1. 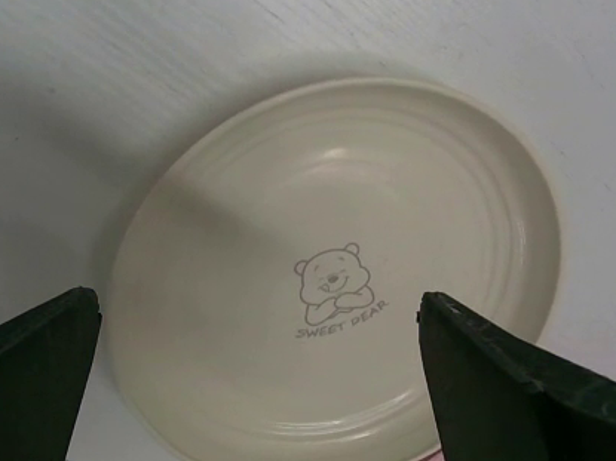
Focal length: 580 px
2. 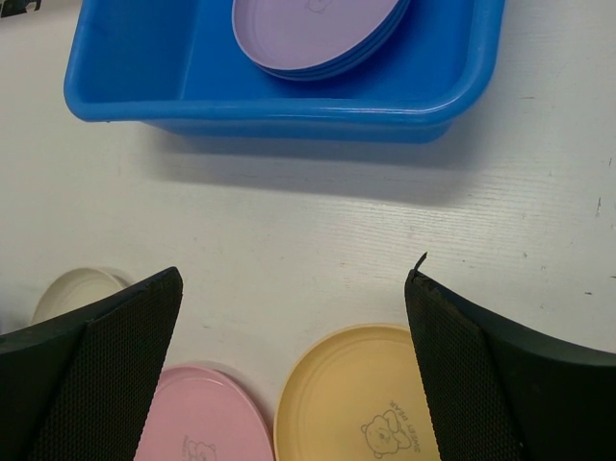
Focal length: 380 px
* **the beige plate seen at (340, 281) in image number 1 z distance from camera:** 263 mm
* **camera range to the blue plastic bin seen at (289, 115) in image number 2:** 276 mm
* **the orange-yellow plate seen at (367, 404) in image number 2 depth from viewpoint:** 339 mm
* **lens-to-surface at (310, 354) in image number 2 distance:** 349 mm
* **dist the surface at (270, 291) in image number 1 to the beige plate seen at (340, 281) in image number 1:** 32 mm
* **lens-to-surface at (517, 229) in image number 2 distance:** 317 mm
